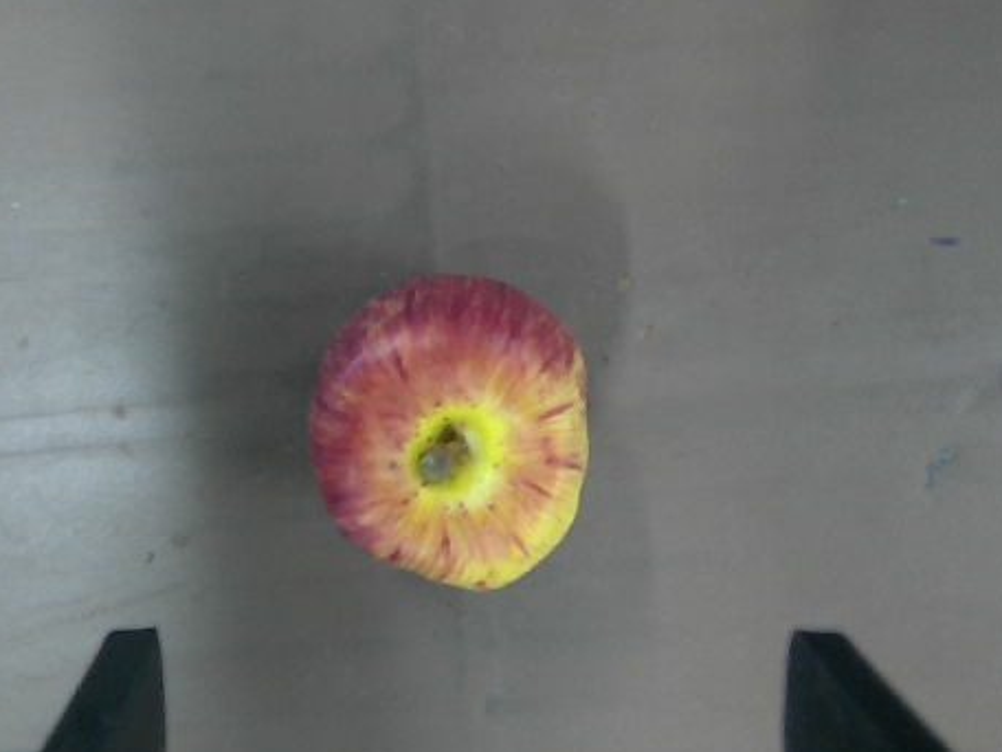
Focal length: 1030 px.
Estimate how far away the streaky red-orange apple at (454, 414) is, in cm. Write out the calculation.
True span ≈ 6.4 cm
Edge pixels: (417, 571), (486, 280)
Span in pixels = √((486 - 417)² + (571 - 280)²) = 299 px
Depth = focal length · true span / span in pixels = 1030 · 6.4 / 299 = 22.0 cm
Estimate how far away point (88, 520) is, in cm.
28.4
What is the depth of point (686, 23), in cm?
25.9
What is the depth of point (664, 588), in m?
0.284
